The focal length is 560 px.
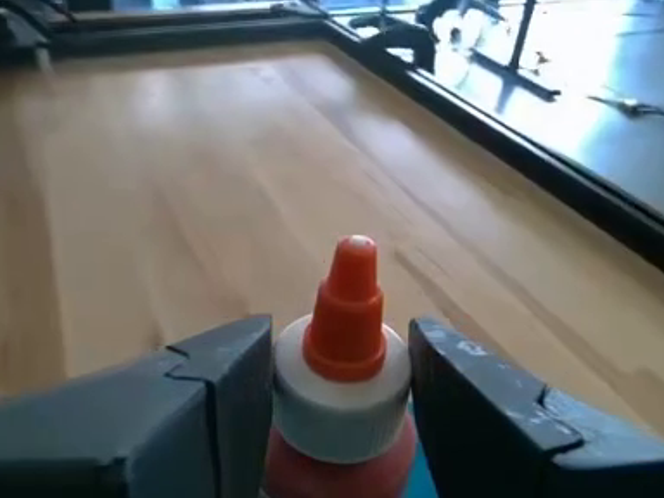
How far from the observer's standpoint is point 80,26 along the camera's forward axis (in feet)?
1.977

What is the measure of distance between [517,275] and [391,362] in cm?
23.9

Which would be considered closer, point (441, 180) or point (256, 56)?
point (441, 180)

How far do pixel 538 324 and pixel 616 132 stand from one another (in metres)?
2.829

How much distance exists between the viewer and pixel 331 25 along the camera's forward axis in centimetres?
66.5

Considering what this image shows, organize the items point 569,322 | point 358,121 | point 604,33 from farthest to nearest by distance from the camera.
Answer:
point 604,33 → point 358,121 → point 569,322

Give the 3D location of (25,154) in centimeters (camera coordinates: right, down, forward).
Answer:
(-22.4, -6.9, 39.2)

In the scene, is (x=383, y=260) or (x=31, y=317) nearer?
(x=31, y=317)

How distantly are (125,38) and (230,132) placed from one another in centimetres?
23.5

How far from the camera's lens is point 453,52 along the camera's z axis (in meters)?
3.562

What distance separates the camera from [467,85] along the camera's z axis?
3117 mm

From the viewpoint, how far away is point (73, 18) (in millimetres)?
606

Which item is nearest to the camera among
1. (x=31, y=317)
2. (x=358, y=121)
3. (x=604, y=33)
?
(x=31, y=317)

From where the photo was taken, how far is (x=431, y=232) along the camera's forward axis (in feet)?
1.163

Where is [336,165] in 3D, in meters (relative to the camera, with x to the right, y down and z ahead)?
(0.003, -0.062, 0.418)

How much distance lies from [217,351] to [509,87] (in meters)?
3.352

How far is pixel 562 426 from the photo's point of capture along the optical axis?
0.066 meters

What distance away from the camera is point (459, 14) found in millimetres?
3623

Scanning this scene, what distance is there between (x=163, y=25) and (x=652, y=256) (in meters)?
0.554

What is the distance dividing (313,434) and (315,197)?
285 mm

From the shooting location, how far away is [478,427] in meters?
0.075

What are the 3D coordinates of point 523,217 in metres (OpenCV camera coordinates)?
(0.125, -0.021, 0.378)

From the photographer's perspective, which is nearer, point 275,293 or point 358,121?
point 275,293
